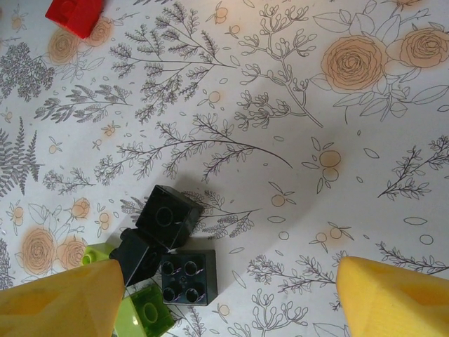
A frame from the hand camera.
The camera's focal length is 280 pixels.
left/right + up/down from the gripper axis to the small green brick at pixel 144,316 Go 5 centimetres left and 9 centimetres down.
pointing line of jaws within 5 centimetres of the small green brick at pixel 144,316 nope
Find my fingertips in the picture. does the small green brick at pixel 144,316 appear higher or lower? In the picture, the small green brick at pixel 144,316 appears lower than the fingertips.
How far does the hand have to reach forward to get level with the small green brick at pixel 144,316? Estimated 5 centimetres.
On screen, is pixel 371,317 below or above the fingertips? Pixel 371,317 appears below the fingertips in the photo.
